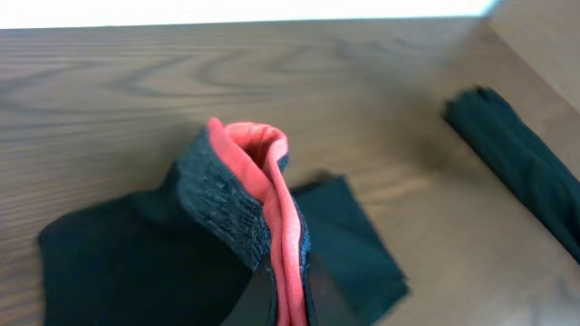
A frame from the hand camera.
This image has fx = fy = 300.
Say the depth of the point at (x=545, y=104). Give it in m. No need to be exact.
0.65 meters
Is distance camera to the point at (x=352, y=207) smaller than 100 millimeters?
No
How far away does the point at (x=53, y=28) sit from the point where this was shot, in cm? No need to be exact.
34 centimeters
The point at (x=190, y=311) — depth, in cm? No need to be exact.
23 centimeters
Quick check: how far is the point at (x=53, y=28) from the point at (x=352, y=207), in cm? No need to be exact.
41 centimeters
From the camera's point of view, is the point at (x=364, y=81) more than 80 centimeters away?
No
